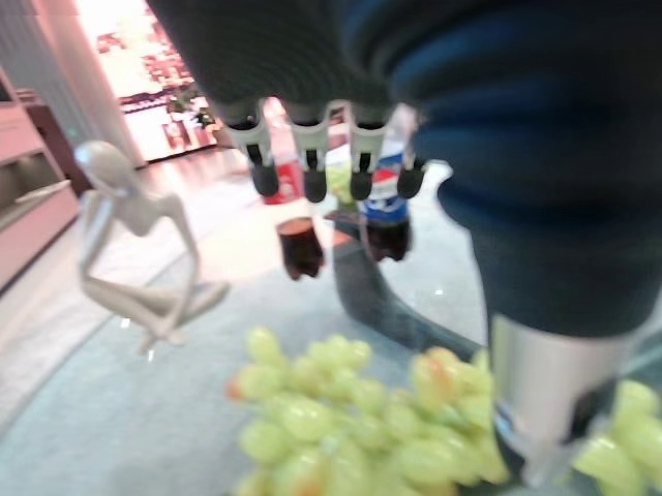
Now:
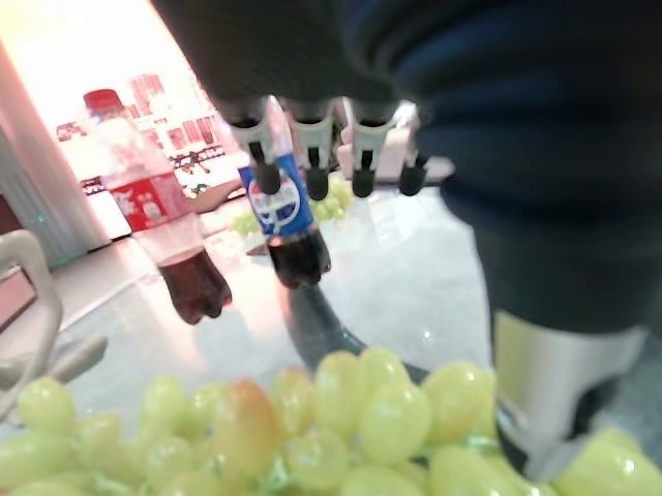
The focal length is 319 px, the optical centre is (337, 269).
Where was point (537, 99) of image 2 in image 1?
on the gripper
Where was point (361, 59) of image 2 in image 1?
on the gripper
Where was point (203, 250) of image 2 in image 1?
[310, 227]
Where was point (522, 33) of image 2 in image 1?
on the gripper
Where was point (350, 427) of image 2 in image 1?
[485, 402]
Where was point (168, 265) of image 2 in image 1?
[286, 238]
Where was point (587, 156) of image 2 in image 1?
on the gripper
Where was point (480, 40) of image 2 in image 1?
on the gripper
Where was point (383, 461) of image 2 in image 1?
hidden
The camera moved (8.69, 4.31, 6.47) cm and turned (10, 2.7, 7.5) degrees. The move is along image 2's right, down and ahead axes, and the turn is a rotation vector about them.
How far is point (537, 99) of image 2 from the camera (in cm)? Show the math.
Same point in image 1: it moves with the camera, so can't triangulate
Depth ≈ 4.2 cm
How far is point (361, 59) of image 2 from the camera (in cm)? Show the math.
Same point in image 1: it moves with the camera, so can't triangulate
Depth ≈ 6.2 cm
